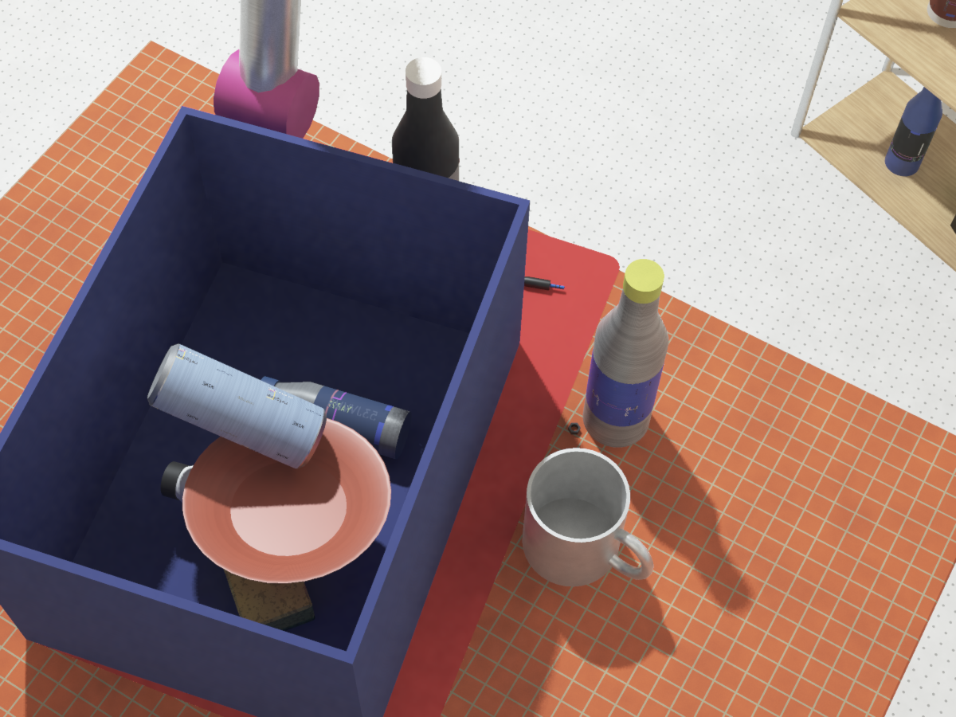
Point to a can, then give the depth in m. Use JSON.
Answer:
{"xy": [237, 406], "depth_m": 1.140}

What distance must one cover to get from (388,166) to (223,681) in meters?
0.423

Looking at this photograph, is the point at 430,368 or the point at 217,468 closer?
the point at 217,468

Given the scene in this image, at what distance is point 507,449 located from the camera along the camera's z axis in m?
1.300

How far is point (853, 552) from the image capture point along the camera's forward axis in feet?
4.117

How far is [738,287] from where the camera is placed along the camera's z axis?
7.900ft

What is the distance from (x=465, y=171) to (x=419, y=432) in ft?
4.188

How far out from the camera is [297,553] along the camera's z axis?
1.145 metres

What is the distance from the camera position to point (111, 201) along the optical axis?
143.0 cm

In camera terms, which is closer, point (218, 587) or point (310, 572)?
point (310, 572)

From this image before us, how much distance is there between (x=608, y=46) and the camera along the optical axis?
2.667m

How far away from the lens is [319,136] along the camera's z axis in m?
1.474

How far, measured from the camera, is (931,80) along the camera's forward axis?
2238mm

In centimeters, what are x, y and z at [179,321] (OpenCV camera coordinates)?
(-26.9, -3.3, 132.5)

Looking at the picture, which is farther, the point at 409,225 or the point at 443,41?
the point at 443,41

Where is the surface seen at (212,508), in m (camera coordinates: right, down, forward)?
(-0.210, 0.119, 1.161)

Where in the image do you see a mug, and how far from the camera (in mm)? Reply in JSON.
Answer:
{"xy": [579, 511], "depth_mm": 1267}

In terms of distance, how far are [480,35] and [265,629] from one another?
6.120 feet
